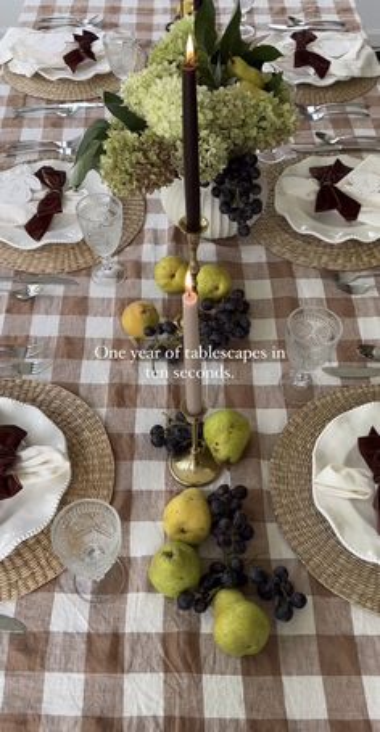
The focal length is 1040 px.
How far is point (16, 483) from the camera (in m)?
1.350
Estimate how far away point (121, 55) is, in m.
1.918
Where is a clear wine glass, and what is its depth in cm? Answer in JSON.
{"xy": [90, 547], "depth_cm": 130.5}
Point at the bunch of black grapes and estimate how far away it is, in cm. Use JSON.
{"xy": [239, 190], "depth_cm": 150.7}
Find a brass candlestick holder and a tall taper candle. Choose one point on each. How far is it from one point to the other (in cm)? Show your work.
Brass candlestick holder: at (195, 459), depth ≈ 140.0 cm
Tall taper candle: at (190, 140), depth ≈ 114.2 cm
Gap across the image ≈ 37.2 cm
Depth gap = 140.0 - 114.2 = 25.8 cm
Distance = √(gap across the image² + depth gap²) = √(37.2² + 25.8²) = 45.3 cm
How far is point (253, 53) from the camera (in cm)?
157.6
